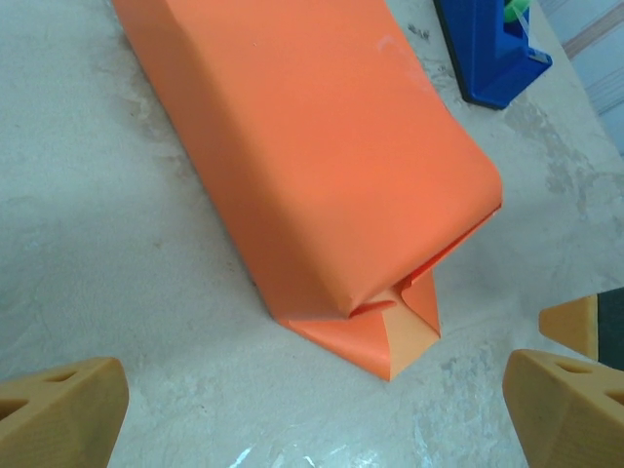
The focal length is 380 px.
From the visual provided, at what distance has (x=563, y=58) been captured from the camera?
553mm

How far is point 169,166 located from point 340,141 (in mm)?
105

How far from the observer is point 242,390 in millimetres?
203

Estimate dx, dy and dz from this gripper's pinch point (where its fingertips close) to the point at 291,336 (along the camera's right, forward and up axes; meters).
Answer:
(-0.011, 0.131, -0.028)

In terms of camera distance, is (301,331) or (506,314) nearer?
(301,331)

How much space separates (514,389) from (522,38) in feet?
1.340

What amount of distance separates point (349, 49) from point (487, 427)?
27.0cm

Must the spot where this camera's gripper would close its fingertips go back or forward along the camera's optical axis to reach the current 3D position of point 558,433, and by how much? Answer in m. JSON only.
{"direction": "back", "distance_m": 0.019}

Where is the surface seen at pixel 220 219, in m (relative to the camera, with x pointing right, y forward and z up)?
(-0.052, 0.229, 0.007)

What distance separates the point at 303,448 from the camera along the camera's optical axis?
0.678 ft

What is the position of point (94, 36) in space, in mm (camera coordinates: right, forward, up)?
(-131, 230, 120)

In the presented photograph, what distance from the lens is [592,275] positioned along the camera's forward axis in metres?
0.396

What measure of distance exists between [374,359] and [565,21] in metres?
0.688

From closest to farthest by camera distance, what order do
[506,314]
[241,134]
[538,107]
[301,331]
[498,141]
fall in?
[241,134] → [301,331] → [506,314] → [498,141] → [538,107]

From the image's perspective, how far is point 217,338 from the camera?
20.5cm

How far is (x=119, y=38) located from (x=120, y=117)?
5.8 cm

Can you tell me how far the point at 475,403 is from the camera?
271 millimetres

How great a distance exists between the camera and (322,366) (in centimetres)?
22.7

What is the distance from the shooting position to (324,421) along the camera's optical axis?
0.711ft

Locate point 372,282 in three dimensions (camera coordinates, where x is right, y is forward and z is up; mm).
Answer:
(29, 172, -23)

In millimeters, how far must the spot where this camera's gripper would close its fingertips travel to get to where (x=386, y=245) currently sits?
100

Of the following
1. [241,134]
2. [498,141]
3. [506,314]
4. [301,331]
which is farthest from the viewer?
[498,141]

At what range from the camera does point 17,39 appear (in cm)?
20.9

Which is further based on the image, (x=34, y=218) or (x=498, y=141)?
(x=498, y=141)

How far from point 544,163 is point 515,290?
0.182 meters

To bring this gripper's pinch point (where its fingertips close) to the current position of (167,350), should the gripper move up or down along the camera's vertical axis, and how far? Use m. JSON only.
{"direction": "down", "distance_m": 0.026}

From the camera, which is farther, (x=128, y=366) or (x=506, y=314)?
(x=506, y=314)
